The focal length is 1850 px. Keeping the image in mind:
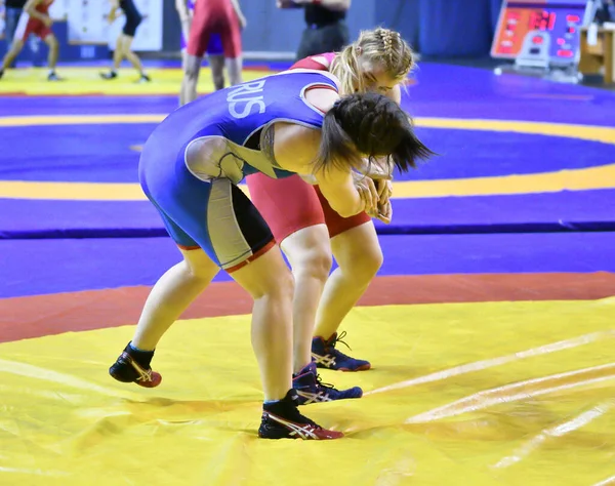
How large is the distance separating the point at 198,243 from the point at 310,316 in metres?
0.62

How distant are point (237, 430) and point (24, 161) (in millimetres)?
8718

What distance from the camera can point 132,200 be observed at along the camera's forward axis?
10.9 m

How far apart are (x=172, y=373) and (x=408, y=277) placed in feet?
7.80

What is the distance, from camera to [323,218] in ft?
18.7

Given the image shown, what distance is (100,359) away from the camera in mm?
6020

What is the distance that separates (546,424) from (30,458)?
4.45 feet

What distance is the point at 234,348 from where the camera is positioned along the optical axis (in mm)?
6238

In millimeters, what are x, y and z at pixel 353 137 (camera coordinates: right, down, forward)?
(110, -252, 4446)

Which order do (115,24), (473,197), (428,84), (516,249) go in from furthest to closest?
(115,24) → (428,84) → (473,197) → (516,249)

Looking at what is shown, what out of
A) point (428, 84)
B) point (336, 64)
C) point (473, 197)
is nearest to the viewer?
point (336, 64)

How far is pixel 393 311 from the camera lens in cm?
701

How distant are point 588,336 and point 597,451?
6.02 feet

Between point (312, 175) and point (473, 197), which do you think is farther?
point (473, 197)

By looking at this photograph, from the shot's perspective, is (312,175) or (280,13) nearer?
(312,175)

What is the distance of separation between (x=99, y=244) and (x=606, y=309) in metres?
3.19

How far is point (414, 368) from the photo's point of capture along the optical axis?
19.3 feet

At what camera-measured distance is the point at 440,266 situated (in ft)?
28.0

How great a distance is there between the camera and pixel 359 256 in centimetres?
597

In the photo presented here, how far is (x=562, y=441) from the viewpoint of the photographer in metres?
4.64

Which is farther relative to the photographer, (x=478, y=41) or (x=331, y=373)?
(x=478, y=41)

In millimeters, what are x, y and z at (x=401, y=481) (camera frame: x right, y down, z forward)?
(213, 541, 4199)

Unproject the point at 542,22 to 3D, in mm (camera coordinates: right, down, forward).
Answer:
(3562, -3344, 28024)
